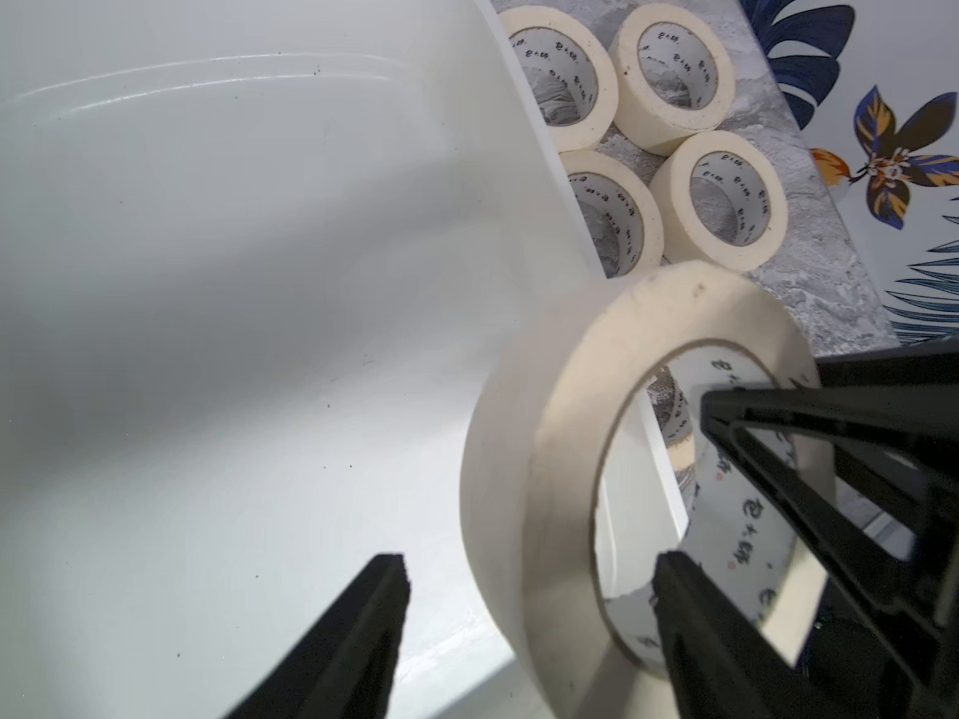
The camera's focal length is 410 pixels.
* **jaws-to-roll near column 664, row 39 translation:** right 12.0 cm, then up 15.0 cm, then forward 38.1 cm
* **left/right shift for the shallow off-white plastic storage box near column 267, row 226:** left 17.1 cm
* **the shallow off-white plastic storage box offset from the jaw tips along pointing direction:** 21.1 cm
